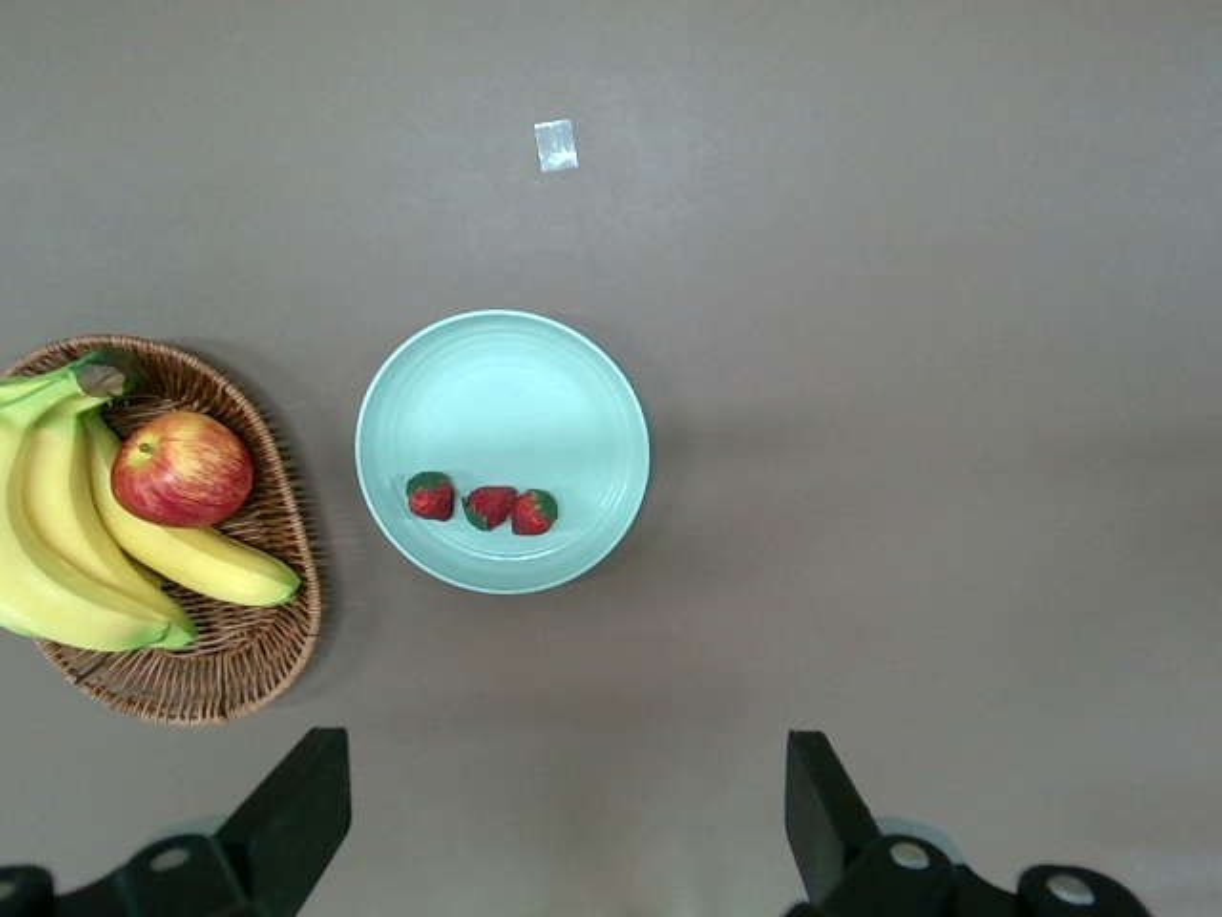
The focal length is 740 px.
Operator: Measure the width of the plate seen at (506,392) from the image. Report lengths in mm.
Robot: roughly 199 mm
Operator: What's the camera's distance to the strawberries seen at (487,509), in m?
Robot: The depth is 0.509 m.
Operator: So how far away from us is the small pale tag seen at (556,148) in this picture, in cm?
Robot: Looks like 48.0 cm.
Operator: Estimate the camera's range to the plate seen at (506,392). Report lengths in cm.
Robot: That's 51.3 cm.
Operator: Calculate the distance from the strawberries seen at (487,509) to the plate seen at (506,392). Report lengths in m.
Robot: About 0.082 m apart.
